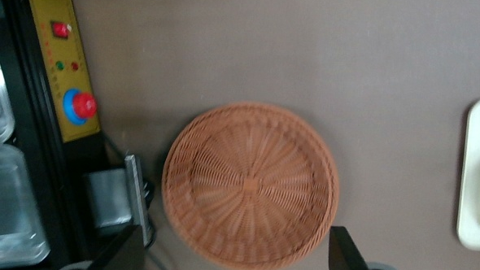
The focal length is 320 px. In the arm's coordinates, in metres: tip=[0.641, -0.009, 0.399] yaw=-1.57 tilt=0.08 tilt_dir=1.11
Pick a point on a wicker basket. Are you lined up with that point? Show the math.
Wicker basket: pixel (250, 175)
Going straight down, the gripper lands at: (270, 130)
Gap right in the image ~ -0.036 m
Gap up in the image ~ -0.078 m
Image right, in the arm's axes = (cos(yaw), sin(yaw)) = (cos(-1.57), sin(-1.57)) = (0.001, -1.000)
Image up, in the arm's axes = (-sin(yaw), cos(yaw)) = (1.000, 0.001)
Move = gap right * image right + gap up * image up = -0.036 * (0.001, -1.000) + (-0.078) * (1.000, 0.001) = (-0.078, 0.036) m
New position = tip + move = (0.641, -0.009) + (-0.078, 0.036) = (0.563, 0.027) m
Length of the move = sqrt((-0.078)**2 + 0.036**2) = 0.086 m
Lined up (within 0.02 m)? 0.086 >= 0.02, so no
